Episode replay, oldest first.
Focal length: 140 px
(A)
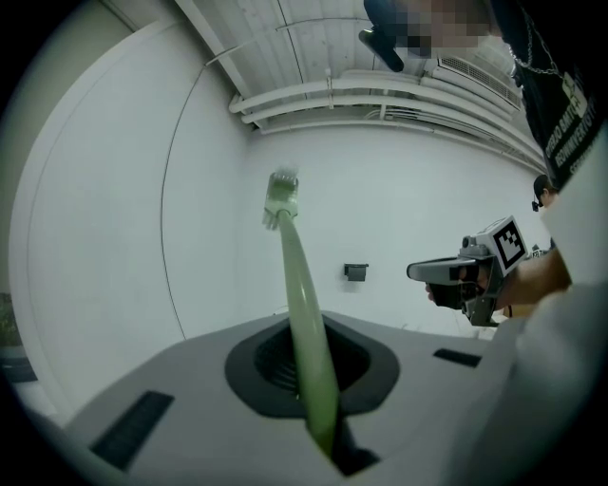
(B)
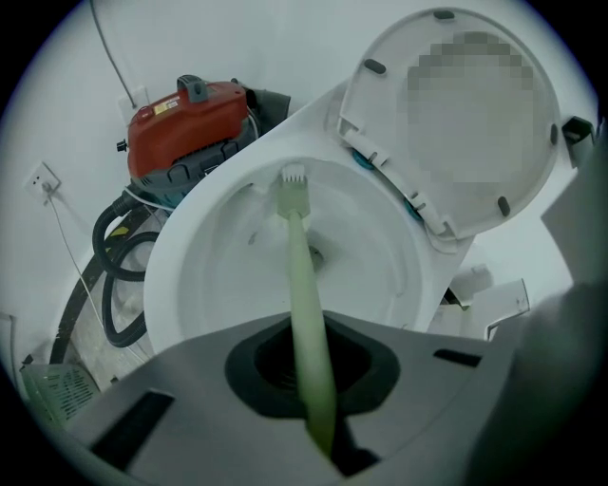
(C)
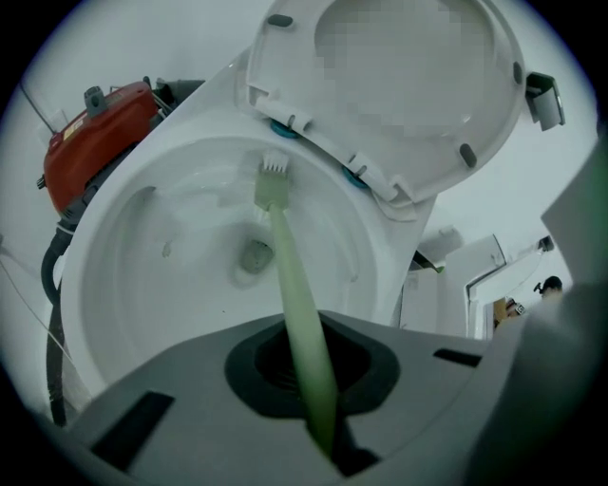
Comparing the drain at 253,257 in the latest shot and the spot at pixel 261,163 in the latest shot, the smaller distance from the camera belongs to the spot at pixel 261,163 in the latest shot.
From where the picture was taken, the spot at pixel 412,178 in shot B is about 19.4 centimeters away.
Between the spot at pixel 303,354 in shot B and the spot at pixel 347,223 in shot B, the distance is 25.5 centimeters.
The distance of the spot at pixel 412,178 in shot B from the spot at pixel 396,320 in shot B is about 23.4 centimeters.
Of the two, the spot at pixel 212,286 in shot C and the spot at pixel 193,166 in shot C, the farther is the spot at pixel 212,286 in shot C.
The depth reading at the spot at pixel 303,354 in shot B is 7.1 centimeters.
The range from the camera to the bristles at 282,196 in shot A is 19.2 centimeters.
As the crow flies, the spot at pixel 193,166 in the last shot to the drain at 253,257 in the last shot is 23.2 centimeters.
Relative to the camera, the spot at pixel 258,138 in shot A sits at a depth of 137.3 centimeters.
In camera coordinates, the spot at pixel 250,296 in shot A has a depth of 123.5 centimeters.
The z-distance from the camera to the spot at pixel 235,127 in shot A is 110.5 centimeters.
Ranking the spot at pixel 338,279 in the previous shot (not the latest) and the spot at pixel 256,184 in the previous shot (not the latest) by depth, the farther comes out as the spot at pixel 338,279 in the previous shot (not the latest).
